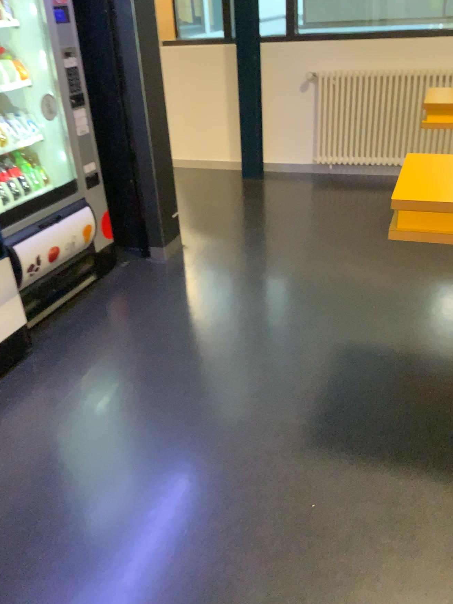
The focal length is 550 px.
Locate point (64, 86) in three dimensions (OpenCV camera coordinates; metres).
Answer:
(-0.82, -1.09, 2.75)

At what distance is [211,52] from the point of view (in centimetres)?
472

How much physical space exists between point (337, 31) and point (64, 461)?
12.7 feet

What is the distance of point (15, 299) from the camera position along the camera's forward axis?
2463mm

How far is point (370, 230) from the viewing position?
11.9ft

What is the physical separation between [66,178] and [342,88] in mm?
2569

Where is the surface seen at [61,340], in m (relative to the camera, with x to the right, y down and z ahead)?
(-0.79, 0.19, 2.64)

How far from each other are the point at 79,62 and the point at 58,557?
2.33 metres

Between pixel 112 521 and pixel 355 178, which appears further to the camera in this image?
pixel 355 178

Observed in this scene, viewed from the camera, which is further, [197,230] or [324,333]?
[197,230]

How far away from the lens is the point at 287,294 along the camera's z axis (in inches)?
115

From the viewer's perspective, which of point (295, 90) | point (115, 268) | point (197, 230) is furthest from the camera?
point (295, 90)

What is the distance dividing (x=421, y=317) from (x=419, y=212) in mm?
1215

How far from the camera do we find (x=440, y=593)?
57.3 inches

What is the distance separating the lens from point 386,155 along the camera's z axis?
4.54 m

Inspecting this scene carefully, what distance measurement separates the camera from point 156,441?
2.01 meters

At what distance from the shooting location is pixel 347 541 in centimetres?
160

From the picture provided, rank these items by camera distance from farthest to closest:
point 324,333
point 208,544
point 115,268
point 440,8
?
point 440,8
point 115,268
point 324,333
point 208,544

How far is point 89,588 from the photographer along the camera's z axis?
152cm

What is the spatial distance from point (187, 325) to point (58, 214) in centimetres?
88

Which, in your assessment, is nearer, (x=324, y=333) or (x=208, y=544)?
(x=208, y=544)

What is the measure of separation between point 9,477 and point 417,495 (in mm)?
1344

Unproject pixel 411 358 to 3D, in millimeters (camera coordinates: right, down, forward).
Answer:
(789, 242, 2345)
